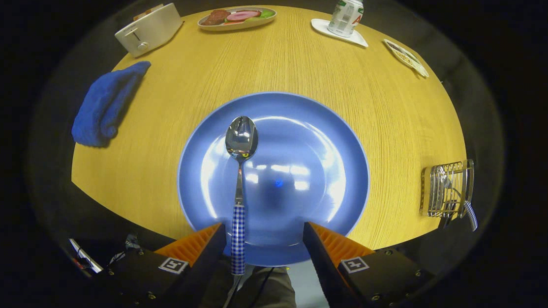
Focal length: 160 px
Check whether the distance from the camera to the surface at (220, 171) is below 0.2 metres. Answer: yes
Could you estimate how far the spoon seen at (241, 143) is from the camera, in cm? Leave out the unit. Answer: 16.7
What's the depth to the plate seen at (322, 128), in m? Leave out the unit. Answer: 0.186
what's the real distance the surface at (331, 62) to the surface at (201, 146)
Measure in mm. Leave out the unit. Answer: 261
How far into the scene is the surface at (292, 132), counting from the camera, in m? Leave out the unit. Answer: 0.188
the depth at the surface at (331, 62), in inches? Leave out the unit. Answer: 9.0
